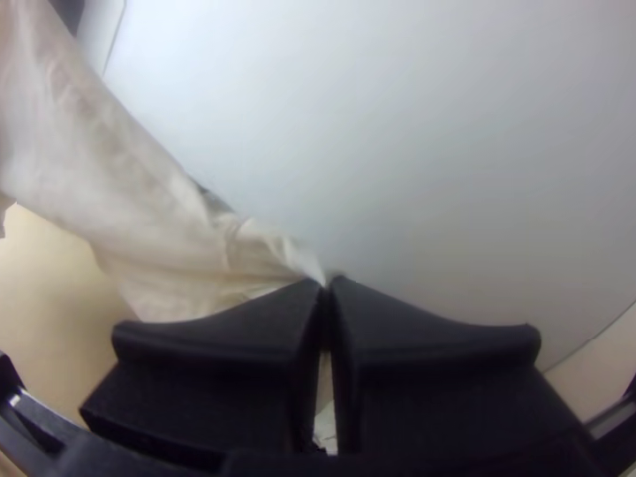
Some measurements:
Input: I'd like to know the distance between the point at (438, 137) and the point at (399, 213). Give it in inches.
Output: 7.0 in
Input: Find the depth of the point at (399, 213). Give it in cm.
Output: 61.5 cm
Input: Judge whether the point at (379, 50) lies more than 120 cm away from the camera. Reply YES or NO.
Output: NO
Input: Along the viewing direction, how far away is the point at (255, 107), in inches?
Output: 25.9 in
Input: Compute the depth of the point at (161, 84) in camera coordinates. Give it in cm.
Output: 76.4 cm
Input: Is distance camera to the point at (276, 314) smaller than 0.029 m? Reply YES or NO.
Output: NO
